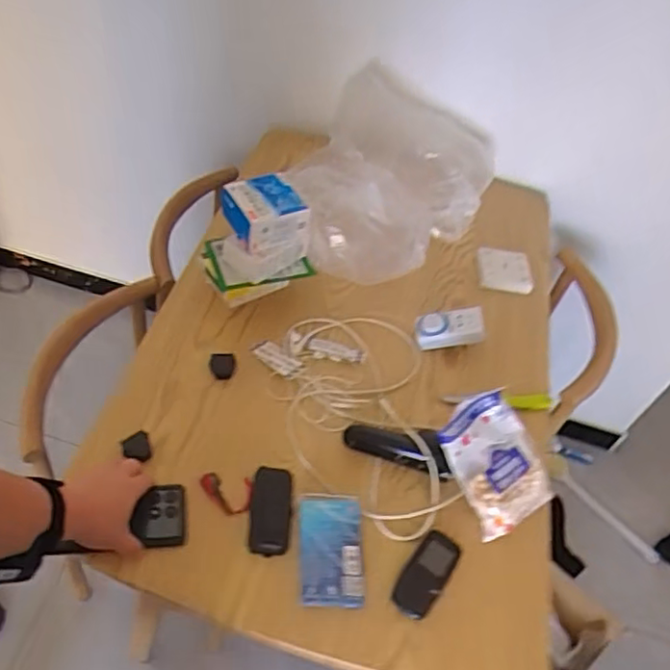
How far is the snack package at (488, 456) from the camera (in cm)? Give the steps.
Edges: (463, 401), (519, 524)
True size ≈ 16.8 cm
Size in the image = √((519 − 463)² + (524 − 401)²) = 135 px
Focal length ≈ 630 px
Depth = focal length × true size ÷ size in the image = 630 × 16.8 ÷ 135 = 78.4 cm
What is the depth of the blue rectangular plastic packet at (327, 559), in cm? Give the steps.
Edges: (331, 496), (334, 607)
True size ≈ 13.0 cm
Size in the image = √((334 − 331)² + (607 − 496)²) = 111 px
Depth = focal length × true size ÷ size in the image = 630 × 13.0 ÷ 111 = 73.8 cm
